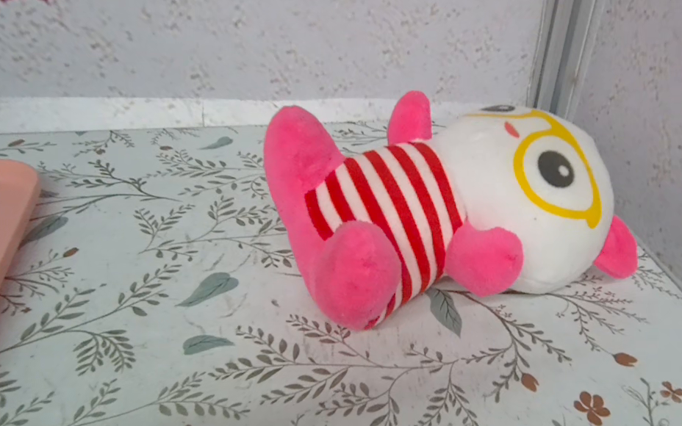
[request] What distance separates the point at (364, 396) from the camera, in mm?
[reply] Looks like 226 mm.
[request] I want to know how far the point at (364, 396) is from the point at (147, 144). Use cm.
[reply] Looks like 28.7 cm.
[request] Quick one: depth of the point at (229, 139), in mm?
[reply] Depth: 437 mm.
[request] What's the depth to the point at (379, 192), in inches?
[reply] 9.7 in, roughly.
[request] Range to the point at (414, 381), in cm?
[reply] Depth: 23.1 cm.
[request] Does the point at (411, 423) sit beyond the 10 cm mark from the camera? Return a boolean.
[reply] True
